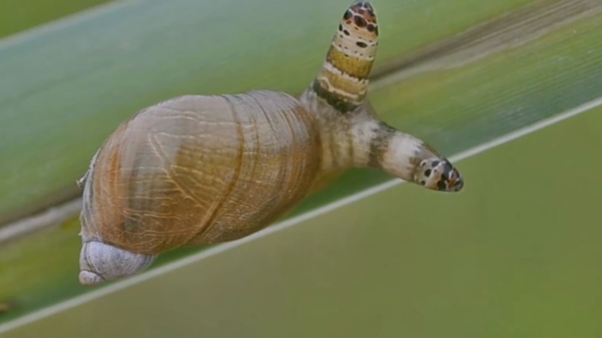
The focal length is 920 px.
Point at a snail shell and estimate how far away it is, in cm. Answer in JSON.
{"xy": [241, 160], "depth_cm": 4.8}
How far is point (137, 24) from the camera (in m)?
0.050
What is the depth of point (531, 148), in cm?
5.6
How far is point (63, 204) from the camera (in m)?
0.049
